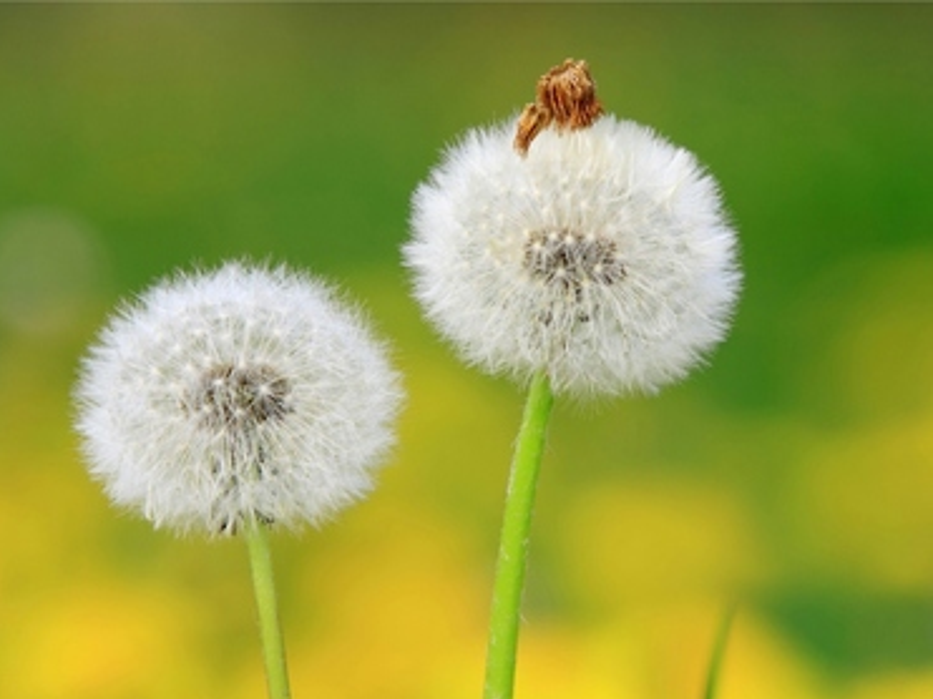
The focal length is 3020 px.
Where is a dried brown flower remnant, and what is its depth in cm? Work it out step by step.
Location: (559, 104)
Opposite edges: (516, 144), (589, 74)
Apparent size = √((589 - 516)² + (144 - 74)²) = 101 px
True size ≈ 1.3 cm
Distance from the camera = focal length × true size / apparent size = 3020 × 1.3 / 101 = 38.9 cm
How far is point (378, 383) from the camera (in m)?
0.420
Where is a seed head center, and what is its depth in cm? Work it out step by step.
Location: (240, 396)
Opposite edges: (192, 401), (287, 393)
Apparent size = √((287 - 192)² + (401 - 393)²) = 95 px
True size ≈ 1.3 cm
Distance from the camera = focal length × true size / apparent size = 3020 × 1.3 / 95 = 41.3 cm
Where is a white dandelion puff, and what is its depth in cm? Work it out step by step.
Location: (574, 252)
Opposite edges: (413, 209), (735, 295)
Apparent size = √((735 - 413)² + (295 - 209)²) = 333 px
True size ≈ 4.5 cm
Distance from the camera = focal length × true size / apparent size = 3020 × 4.5 / 333 = 40.8 cm
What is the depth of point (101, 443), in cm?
42.9
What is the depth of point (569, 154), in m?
0.404
